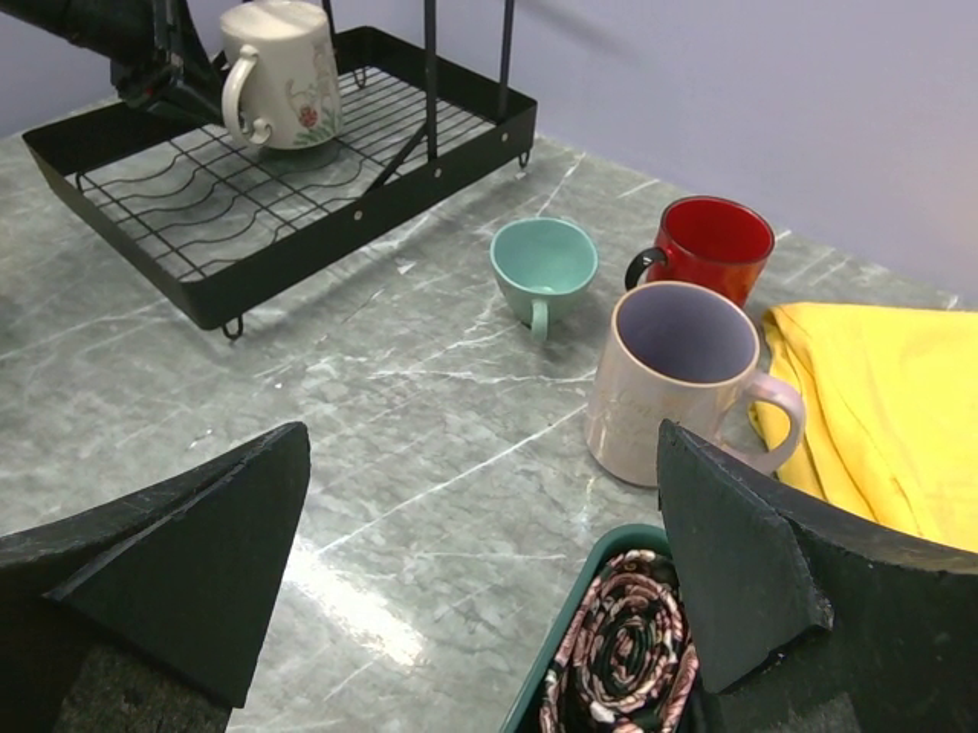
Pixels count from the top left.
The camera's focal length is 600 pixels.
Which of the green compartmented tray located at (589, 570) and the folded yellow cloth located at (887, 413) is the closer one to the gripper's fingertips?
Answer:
green compartmented tray
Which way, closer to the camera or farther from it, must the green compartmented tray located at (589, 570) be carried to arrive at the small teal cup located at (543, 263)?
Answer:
farther
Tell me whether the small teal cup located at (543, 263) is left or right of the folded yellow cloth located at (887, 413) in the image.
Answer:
left
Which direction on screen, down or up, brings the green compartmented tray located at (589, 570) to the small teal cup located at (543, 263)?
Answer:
up
